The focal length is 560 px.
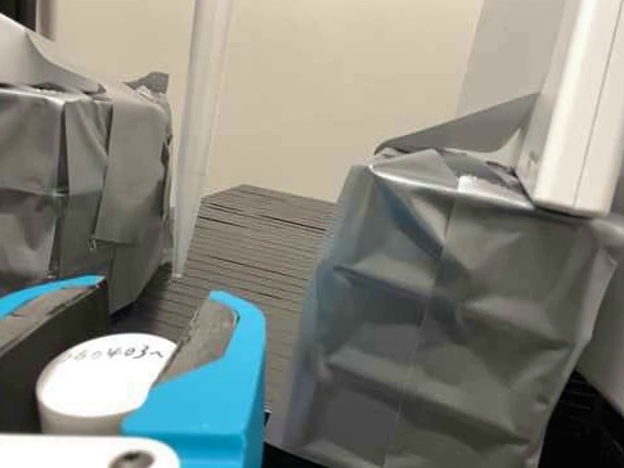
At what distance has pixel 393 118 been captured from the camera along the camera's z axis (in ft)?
2.778

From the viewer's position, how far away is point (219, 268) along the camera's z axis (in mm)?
389

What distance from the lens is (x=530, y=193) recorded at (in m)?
0.163

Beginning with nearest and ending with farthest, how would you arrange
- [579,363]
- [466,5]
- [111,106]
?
[579,363] < [111,106] < [466,5]

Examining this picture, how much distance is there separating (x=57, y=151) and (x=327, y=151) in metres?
0.665

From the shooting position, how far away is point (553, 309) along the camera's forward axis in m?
0.168

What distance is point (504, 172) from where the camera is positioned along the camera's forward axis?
0.184 m

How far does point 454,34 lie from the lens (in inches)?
31.96

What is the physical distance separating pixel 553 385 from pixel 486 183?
0.066 meters

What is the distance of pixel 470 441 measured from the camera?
185mm

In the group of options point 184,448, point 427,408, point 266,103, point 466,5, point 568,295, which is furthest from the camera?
point 266,103

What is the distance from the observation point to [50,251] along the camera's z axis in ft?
0.777

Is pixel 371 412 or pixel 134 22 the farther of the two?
pixel 134 22

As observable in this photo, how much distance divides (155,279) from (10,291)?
114 mm

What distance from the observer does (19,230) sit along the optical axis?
0.238 metres

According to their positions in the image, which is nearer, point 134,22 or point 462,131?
point 462,131

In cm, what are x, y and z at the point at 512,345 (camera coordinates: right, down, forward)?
(6.2, 3.5, 17.4)

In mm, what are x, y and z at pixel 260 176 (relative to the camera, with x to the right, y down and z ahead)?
(-83, -93, 911)

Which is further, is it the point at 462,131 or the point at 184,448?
the point at 462,131

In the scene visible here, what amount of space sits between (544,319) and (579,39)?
0.262 ft

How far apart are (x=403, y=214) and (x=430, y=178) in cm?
1.4

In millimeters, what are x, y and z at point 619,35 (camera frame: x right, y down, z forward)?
(81, -53, 153)

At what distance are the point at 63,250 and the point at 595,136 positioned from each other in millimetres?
205
